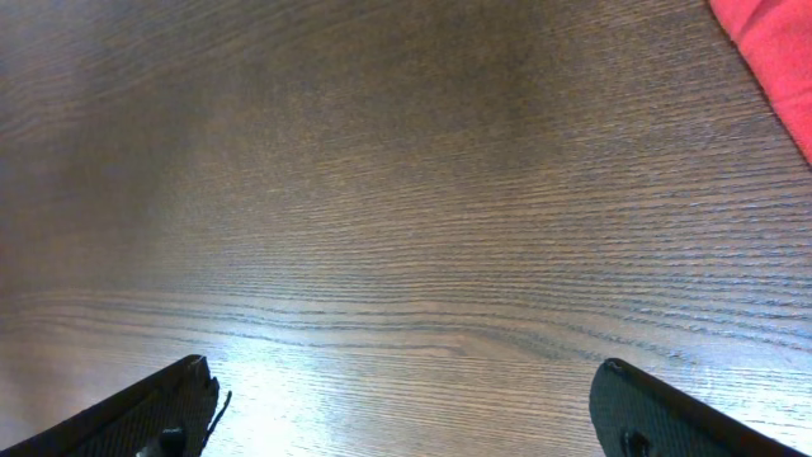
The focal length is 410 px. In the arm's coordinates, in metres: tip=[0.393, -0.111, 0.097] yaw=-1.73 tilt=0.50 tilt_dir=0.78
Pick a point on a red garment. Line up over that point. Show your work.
Red garment: pixel (768, 24)
Going straight down, the gripper lands at: (495, 272)
Gap right in the image ~ 0.087 m
Gap up in the image ~ 0.096 m
Image right, in the arm's axes = (cos(yaw), sin(yaw)) = (cos(-1.73), sin(-1.73)) = (-0.159, -0.987)
Image up, in the arm's axes = (-sin(yaw), cos(yaw)) = (0.987, -0.159)
Move = gap right * image right + gap up * image up = 0.087 * (-0.159, -0.987) + 0.096 * (0.987, -0.159) = (0.081, -0.101) m
Goal = tip + move = (0.393, -0.111) + (0.081, -0.101) = (0.474, -0.212) m
Distance to move = sqrt(0.081**2 + (-0.101)**2) = 0.129 m
Lined up before the move (within 0.02 m)? 0.129 >= 0.02, so no
